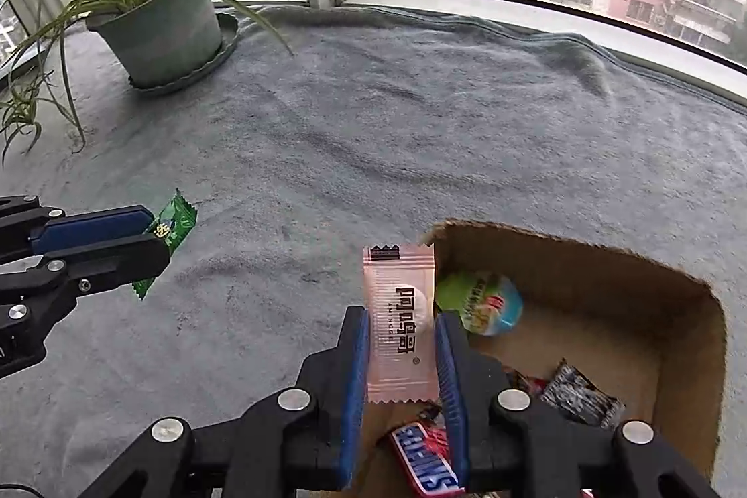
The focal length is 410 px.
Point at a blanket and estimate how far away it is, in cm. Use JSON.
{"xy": [463, 129], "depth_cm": 33.0}
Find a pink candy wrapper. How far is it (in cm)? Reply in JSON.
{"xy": [399, 323], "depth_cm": 12.2}
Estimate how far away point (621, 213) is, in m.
0.274
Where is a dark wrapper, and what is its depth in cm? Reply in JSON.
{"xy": [583, 393], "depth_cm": 19.7}
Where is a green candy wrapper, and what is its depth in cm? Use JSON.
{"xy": [169, 232], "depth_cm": 15.8}
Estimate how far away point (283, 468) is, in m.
0.062
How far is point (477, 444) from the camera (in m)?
0.070
